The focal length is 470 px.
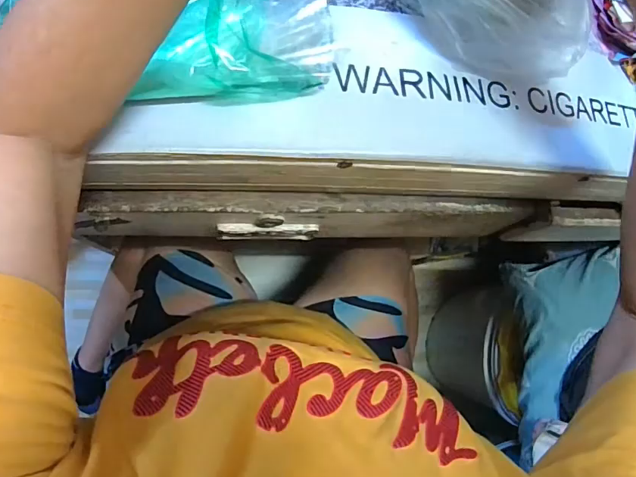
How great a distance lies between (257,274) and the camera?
1.025 meters

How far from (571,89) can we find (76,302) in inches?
38.75

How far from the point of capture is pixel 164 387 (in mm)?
244

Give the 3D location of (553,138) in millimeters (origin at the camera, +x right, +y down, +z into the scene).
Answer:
(178, -71, 309)

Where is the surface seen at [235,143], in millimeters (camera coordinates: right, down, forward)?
(-48, -56, 266)

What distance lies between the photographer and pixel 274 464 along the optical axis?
0.713 feet

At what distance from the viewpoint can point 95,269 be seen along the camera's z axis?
951mm

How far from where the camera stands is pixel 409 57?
0.966 feet

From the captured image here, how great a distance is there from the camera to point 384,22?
29.4cm

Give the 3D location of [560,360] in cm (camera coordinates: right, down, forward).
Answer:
(35.5, 17.6, 59.0)

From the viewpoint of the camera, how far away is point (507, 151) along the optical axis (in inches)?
11.83

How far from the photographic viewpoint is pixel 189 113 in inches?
10.23

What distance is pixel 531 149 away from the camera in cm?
30.5
